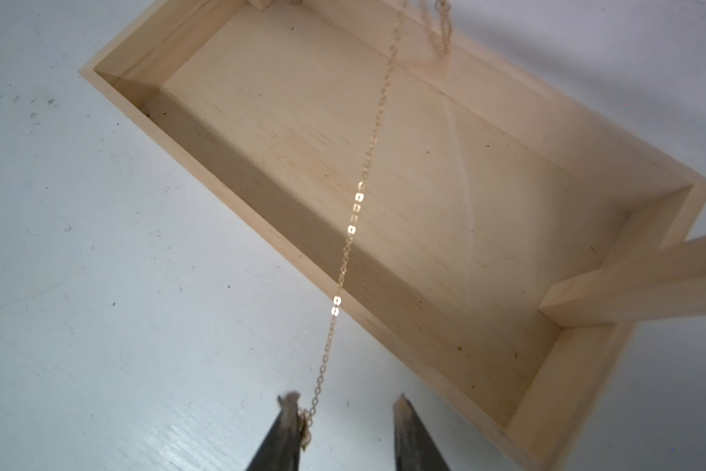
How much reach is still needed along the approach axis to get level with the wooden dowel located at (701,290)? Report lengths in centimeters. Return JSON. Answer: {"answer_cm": 1.2}
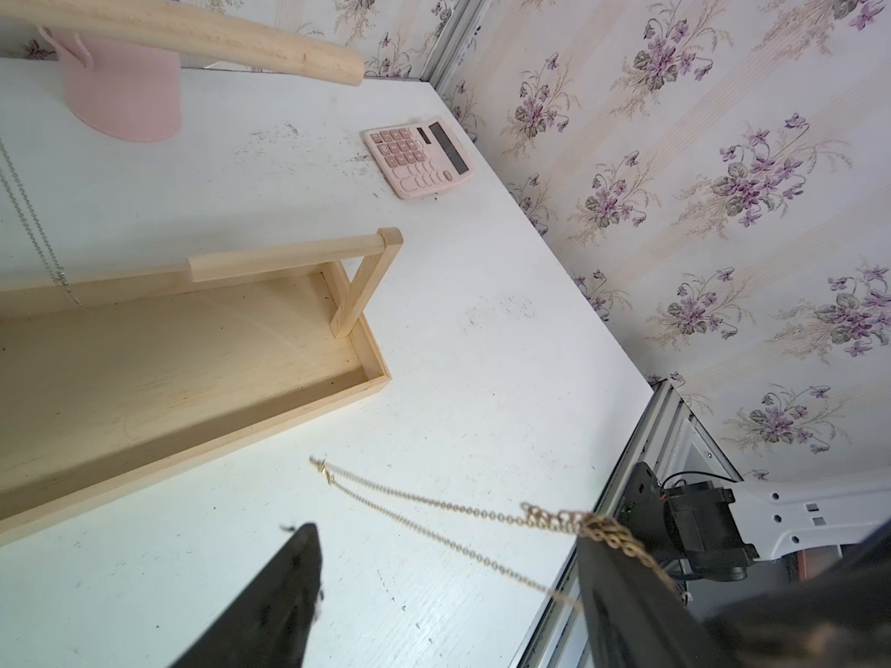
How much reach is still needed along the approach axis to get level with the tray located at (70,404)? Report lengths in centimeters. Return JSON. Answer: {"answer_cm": 15.6}
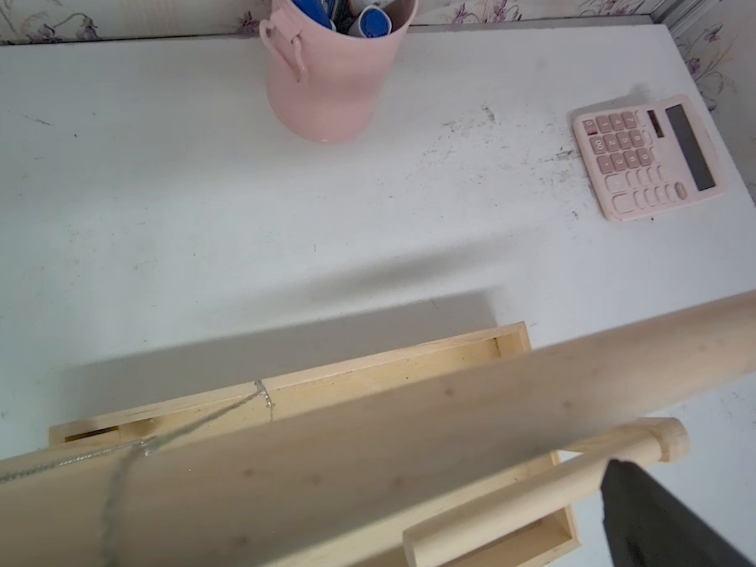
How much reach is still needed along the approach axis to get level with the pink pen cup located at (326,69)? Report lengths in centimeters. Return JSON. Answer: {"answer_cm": 22.9}
